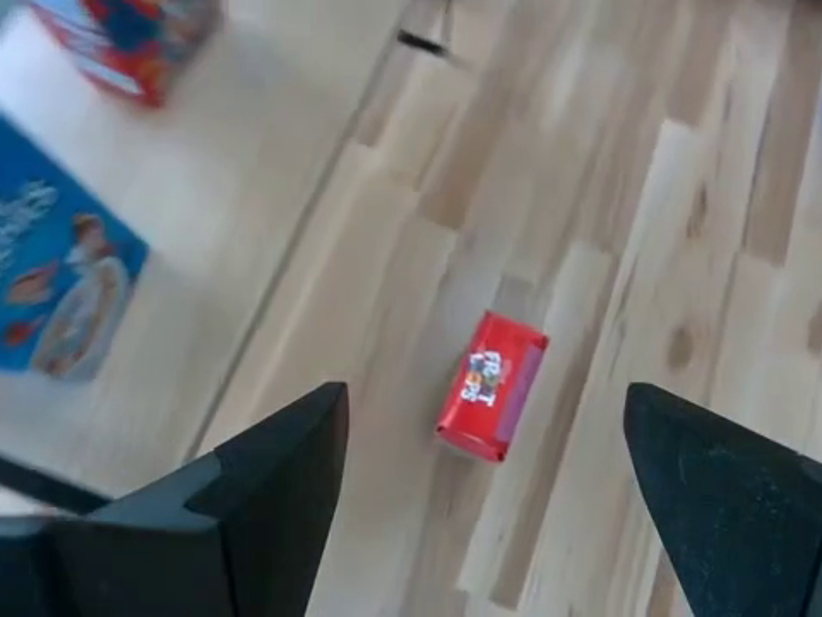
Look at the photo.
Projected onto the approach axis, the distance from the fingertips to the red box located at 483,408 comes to 16.0 cm.
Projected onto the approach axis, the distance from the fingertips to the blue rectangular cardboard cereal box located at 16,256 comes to 9.2 cm.
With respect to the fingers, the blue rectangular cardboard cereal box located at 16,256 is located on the left.
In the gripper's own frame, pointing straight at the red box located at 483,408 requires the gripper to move down.
